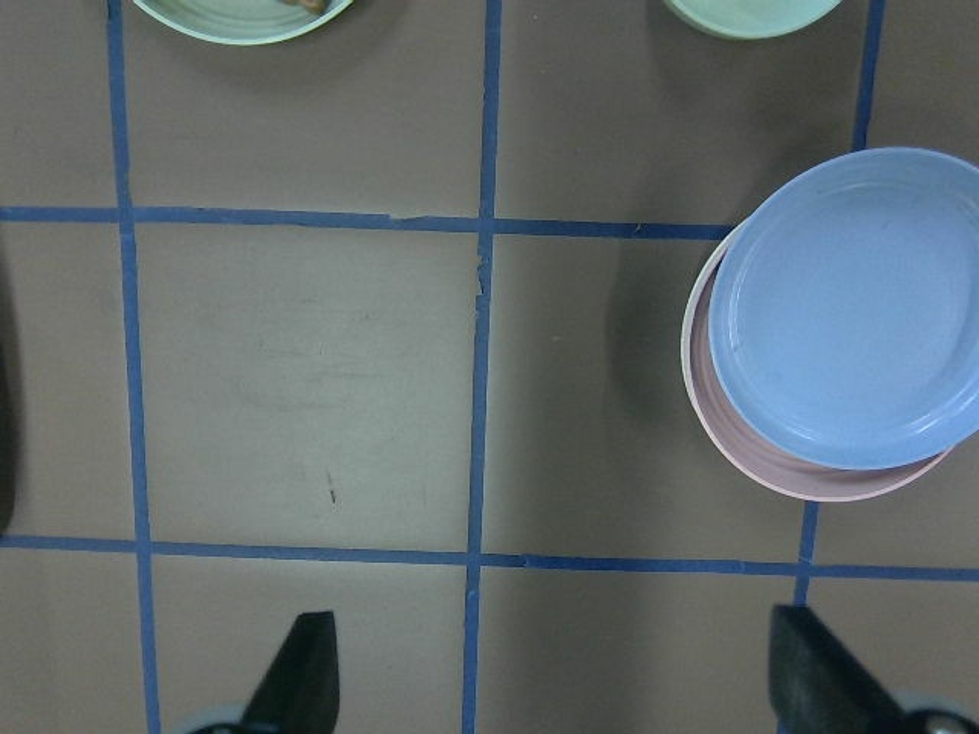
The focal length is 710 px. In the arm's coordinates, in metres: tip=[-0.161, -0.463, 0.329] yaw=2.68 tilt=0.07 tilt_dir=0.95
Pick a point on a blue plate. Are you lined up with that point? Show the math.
Blue plate: at (845, 302)
Where the gripper would land: (517, 364)
Error right in the image ~ 0.217 m
Error up in the image ~ 0.044 m
Image right, in the arm's axes = (cos(yaw), sin(yaw)) = (cos(2.68), sin(2.68)) = (-0.895, 0.445)
Image up, in the arm's axes = (-sin(yaw), cos(yaw)) = (-0.445, -0.895)
Move = error right * image right + error up * image up = 0.217 * (-0.895, 0.445) + 0.044 * (-0.445, -0.895) = (-0.214, 0.057) m
Target = tip + move = (-0.161, -0.463) + (-0.214, 0.057) = (-0.375, -0.406) m
Length of the move = sqrt((-0.214)**2 + 0.057**2) = 0.221 m
Lined up (within 0.02 m)? 0.221 >= 0.02, so no
